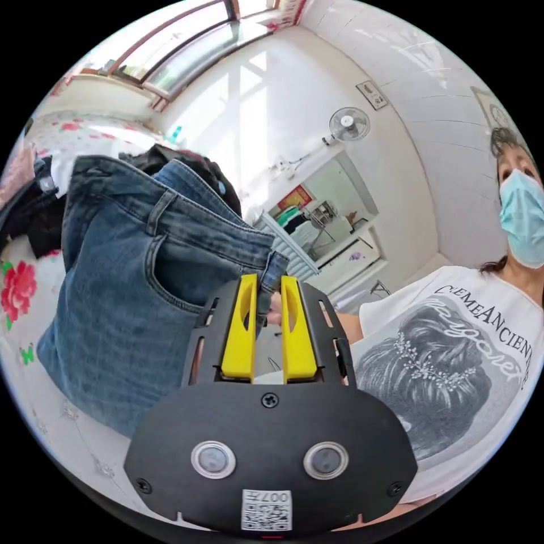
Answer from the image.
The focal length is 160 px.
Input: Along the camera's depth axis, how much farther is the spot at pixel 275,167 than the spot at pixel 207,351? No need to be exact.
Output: 1.7 m
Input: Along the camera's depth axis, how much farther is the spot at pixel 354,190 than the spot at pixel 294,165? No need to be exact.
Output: 0.3 m
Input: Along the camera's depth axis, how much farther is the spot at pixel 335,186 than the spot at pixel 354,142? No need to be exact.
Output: 0.5 m
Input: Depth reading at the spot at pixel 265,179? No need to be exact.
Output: 1.9 m
